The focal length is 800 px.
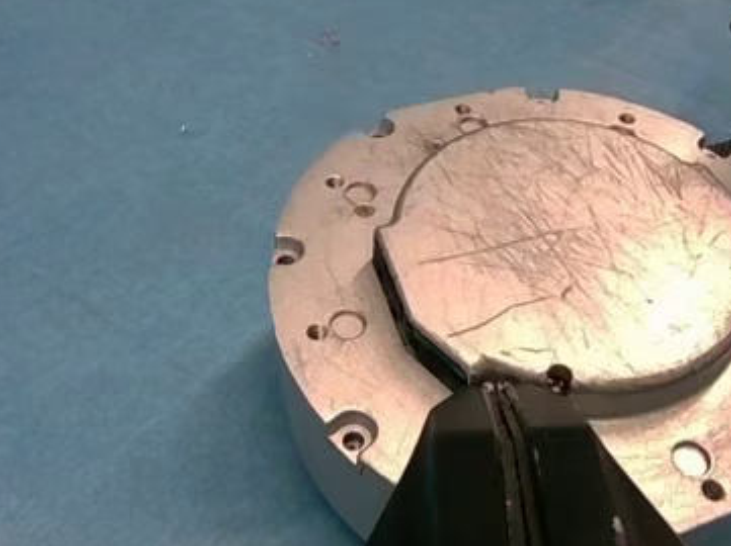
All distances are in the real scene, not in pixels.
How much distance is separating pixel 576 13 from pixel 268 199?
161 mm

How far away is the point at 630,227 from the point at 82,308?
10.5 cm

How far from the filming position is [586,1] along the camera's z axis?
0.300m

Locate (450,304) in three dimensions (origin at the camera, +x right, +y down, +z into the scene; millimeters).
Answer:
(12, 5, 114)

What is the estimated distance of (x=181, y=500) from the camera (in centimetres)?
13.2

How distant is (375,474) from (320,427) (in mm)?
11

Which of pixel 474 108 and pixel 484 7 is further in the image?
pixel 484 7

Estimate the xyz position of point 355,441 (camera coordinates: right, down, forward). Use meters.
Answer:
(-0.001, 0.023, 0.109)

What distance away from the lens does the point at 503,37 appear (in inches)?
10.62

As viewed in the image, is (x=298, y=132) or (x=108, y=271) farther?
(x=298, y=132)

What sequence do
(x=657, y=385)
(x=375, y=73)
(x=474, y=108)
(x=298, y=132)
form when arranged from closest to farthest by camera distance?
(x=657, y=385) < (x=474, y=108) < (x=298, y=132) < (x=375, y=73)

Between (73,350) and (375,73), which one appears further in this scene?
(375,73)

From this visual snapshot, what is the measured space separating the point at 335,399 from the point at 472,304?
24 millimetres

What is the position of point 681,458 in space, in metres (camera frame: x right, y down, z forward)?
(0.043, 0.025, 0.104)

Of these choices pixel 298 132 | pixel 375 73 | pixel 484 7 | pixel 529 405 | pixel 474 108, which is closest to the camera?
pixel 529 405

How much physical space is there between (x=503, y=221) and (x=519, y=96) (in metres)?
0.040

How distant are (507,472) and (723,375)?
55 millimetres

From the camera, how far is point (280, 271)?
0.124 m

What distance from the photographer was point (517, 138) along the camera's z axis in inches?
5.45

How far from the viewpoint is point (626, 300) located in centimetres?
11.5

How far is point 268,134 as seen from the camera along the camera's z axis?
0.212 m

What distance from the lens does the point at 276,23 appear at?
0.838ft

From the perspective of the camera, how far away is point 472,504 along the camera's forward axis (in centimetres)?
6.9
